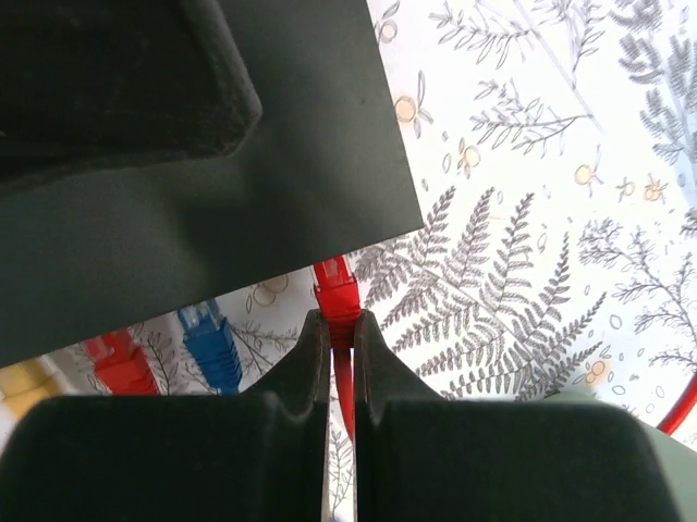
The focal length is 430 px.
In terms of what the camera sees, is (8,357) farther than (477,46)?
No

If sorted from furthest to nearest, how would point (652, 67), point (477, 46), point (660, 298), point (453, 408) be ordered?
point (660, 298), point (652, 67), point (477, 46), point (453, 408)

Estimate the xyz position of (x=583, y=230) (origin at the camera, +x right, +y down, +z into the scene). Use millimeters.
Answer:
(107, -16, 194)

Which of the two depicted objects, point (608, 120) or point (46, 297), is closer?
point (46, 297)

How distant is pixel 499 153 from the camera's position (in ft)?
0.561

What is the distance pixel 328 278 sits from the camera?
0.127 meters

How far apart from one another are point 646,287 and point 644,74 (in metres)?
0.103

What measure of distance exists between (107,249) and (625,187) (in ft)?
0.682

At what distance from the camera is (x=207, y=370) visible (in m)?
0.141

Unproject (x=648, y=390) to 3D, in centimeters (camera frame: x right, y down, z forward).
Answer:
(17.0, 7.1, 24.1)

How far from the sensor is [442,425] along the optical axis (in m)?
0.034

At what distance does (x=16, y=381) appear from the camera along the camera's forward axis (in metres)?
0.125

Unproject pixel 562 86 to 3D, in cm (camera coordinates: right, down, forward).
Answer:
(8.5, -7.2, 16.9)

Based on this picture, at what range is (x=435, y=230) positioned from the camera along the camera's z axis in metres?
0.174

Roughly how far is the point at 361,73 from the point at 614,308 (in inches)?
7.29

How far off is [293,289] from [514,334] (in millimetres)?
108

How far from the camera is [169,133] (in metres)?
0.060

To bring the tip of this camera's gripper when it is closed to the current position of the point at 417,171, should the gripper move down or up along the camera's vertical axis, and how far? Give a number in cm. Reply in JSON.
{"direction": "up", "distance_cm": 5.5}

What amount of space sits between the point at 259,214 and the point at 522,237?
0.125m

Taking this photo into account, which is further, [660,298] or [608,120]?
[660,298]

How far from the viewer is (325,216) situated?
0.112 m

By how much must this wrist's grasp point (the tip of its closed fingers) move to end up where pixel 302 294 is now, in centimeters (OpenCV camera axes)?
(-1.7, -0.8, 1.9)

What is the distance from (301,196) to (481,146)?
92 millimetres

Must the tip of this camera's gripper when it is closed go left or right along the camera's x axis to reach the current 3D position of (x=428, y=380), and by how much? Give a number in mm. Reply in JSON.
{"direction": "right", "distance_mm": 38}

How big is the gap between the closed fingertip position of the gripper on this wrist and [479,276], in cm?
7.1

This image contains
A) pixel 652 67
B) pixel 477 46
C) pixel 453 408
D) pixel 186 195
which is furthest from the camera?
pixel 652 67

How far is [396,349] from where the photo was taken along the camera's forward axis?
0.615ft
